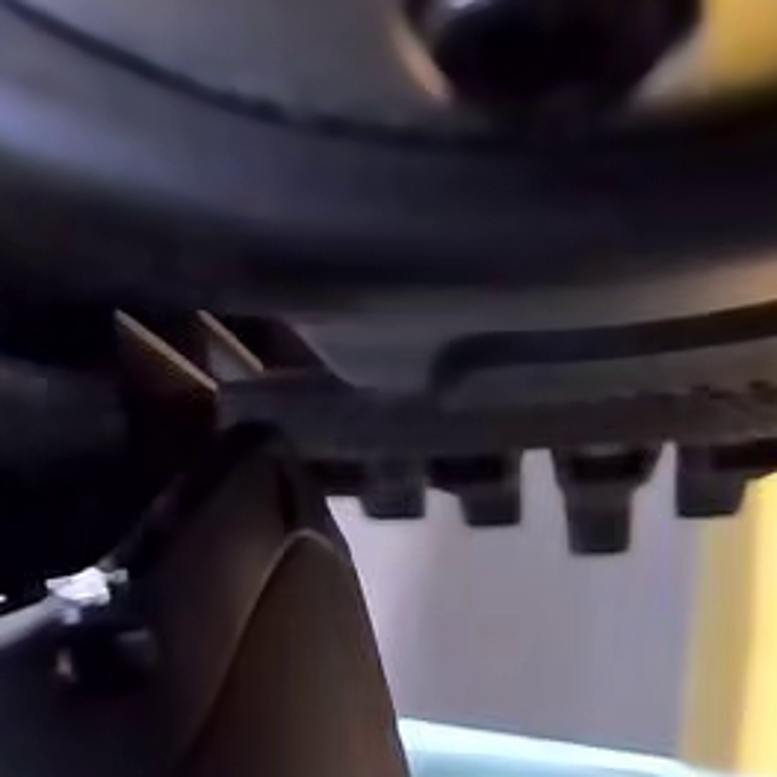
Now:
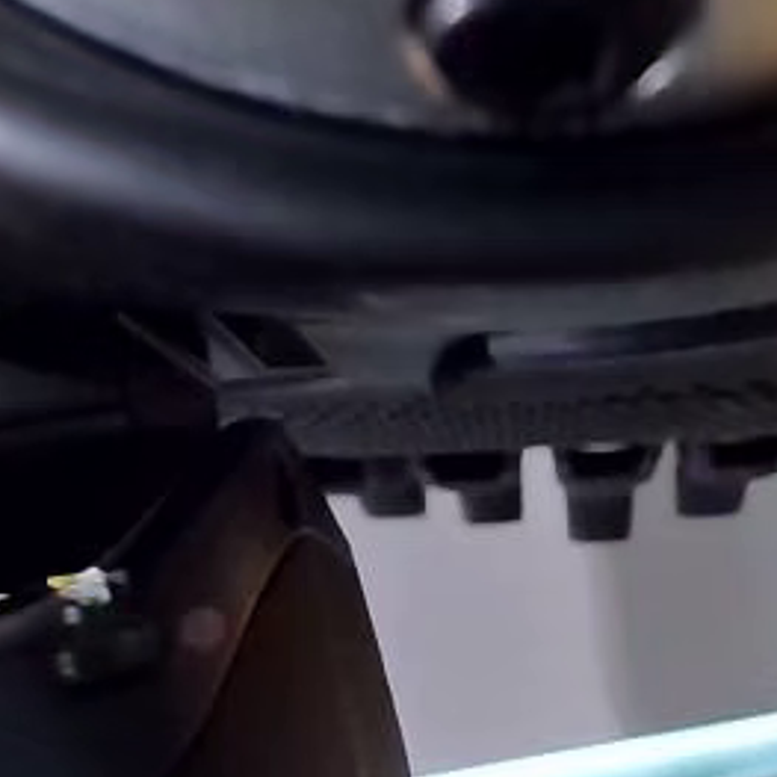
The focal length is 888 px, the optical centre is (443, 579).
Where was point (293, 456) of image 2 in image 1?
on the gripper
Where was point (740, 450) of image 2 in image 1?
on the gripper
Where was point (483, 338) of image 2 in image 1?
on the gripper
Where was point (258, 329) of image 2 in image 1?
on the gripper
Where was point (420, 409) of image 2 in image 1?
on the gripper
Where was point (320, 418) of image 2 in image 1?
on the gripper
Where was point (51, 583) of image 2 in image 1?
on the gripper
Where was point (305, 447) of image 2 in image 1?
on the gripper
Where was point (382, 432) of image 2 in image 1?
on the gripper
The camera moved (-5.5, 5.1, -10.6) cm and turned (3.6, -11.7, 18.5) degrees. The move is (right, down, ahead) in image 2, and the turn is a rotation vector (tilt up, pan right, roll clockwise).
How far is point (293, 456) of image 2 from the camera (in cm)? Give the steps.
Match in image 1: it moves with the camera, so can't triangulate
Depth by eye ≈ 7.4 cm
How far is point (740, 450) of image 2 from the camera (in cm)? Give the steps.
Match in image 1: it moves with the camera, so can't triangulate
Depth by eye ≈ 9.8 cm
